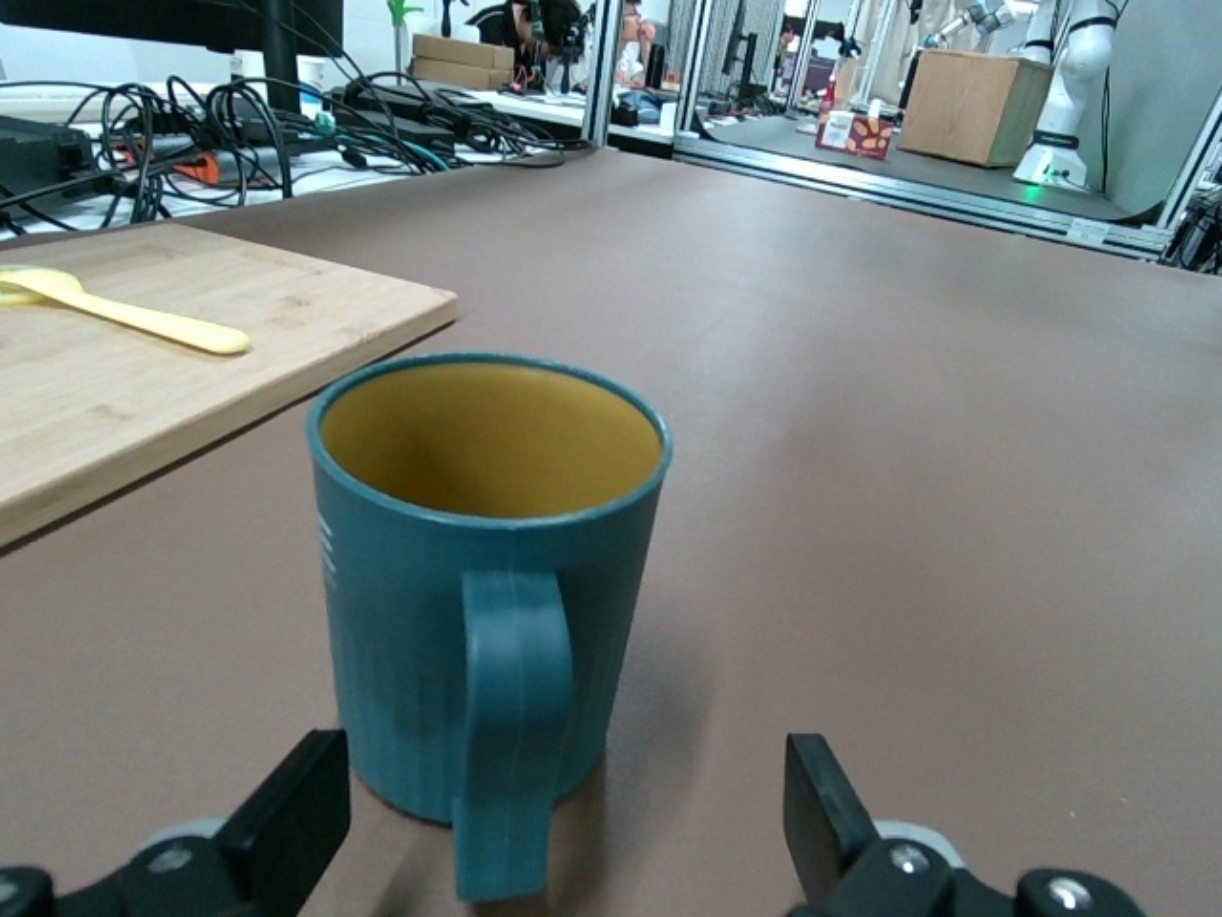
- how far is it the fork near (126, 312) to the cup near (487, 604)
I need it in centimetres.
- Approximately 34.4 centimetres
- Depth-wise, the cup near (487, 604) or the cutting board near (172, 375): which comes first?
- The cup
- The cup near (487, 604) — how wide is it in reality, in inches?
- Approximately 2.8 inches
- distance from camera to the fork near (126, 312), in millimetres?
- Approximately 370 millimetres
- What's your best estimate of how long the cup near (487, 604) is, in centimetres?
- Approximately 11.9 centimetres
